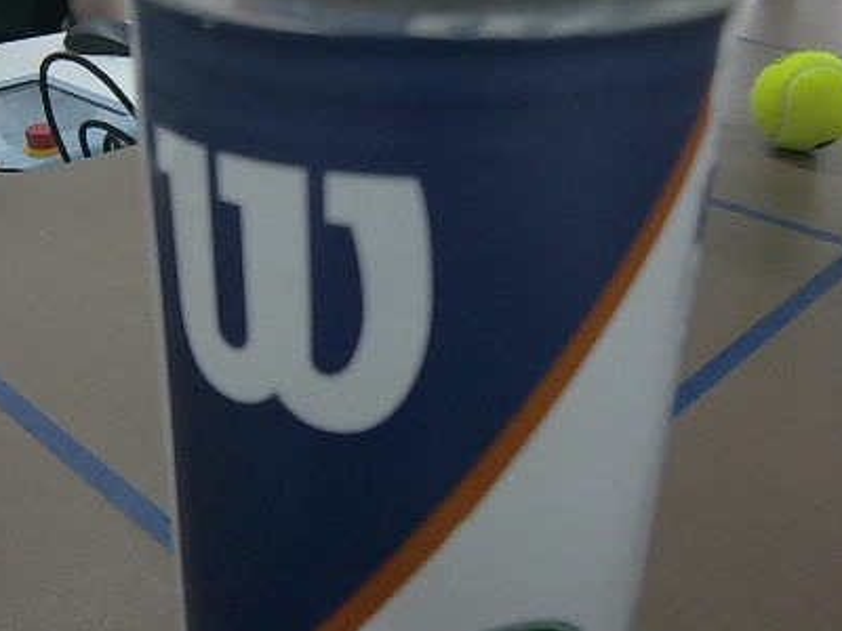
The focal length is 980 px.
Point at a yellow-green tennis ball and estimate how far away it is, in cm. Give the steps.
Position in the image: (807, 99)
Edges: (785, 56), (828, 142)
Span in pixels = √((828 − 785)² + (142 − 56)²) = 96 px
Actual span ≈ 6.3 cm
Depth = focal length × actual span ÷ span in pixels = 980 × 6.3 ÷ 96 = 64.3 cm
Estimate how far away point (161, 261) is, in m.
0.118
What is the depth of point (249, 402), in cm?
11.3
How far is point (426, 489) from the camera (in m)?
0.110
